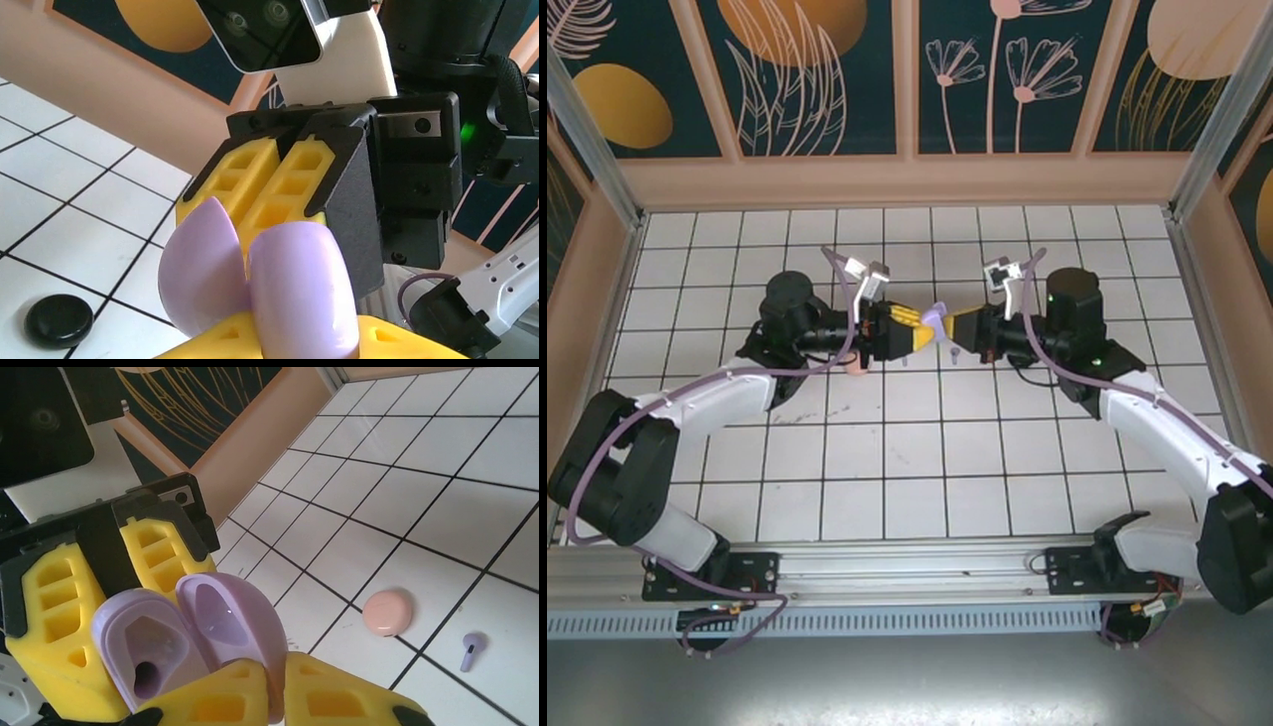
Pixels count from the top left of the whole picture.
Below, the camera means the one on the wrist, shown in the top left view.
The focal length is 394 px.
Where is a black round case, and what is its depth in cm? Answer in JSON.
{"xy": [59, 319], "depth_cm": 31.6}
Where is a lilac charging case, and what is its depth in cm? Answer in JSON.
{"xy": [297, 322], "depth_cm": 6.9}
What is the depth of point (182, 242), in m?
0.08
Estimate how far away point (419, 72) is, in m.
0.20
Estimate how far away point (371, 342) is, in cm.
7.5
